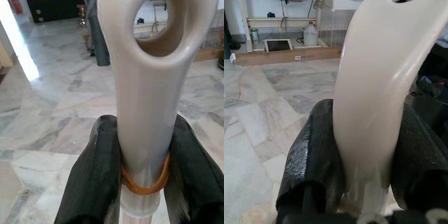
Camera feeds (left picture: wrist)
The point at (140, 168) and the point at (13, 205) differ in depth, and the closer of them is the point at (140, 168).
From the viewpoint of this photo, the point at (181, 128) is 7 cm away.
The photo places the point at (176, 136) at a depth of 7 cm.
Relative to the camera, the point at (102, 120) sits at a depth of 8 cm.
The point at (36, 203) sits 89 cm from the camera.
Along the camera's viewing axis, the point at (30, 146) is 114 cm out.
